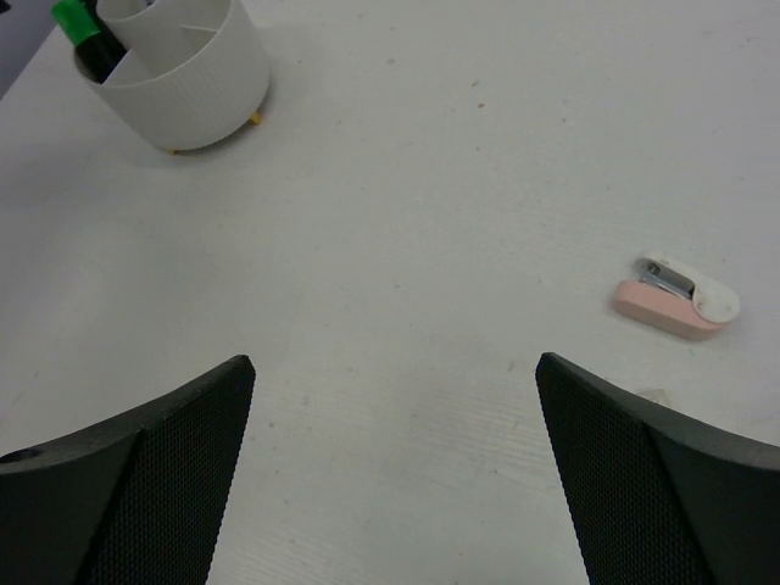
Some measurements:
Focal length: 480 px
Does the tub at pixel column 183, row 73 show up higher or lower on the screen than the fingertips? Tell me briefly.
The tub at pixel column 183, row 73 is higher in the picture.
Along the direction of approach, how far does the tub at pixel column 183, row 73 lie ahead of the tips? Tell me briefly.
Estimated 291 mm.
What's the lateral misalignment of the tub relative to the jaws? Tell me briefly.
Looks like 168 mm left.
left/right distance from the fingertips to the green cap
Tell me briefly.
266 mm left, approximately.
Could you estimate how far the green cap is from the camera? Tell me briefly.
Approximately 392 mm.
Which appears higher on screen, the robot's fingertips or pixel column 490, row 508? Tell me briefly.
In the camera image, the robot's fingertips appear higher than pixel column 490, row 508.
